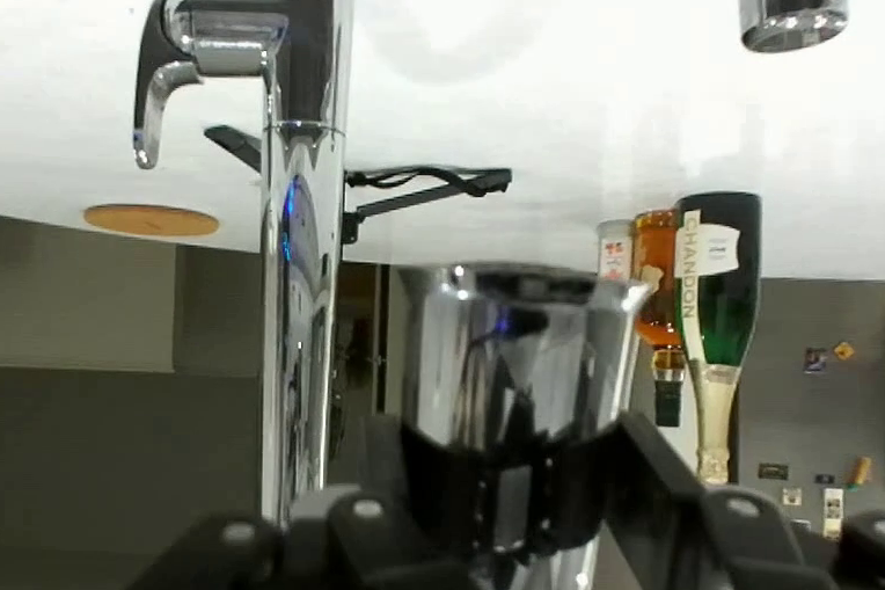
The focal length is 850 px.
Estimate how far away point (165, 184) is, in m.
1.036
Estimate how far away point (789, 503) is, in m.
3.054
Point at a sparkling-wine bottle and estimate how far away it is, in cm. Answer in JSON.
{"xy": [716, 269], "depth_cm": 94.8}
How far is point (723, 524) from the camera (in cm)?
12.3
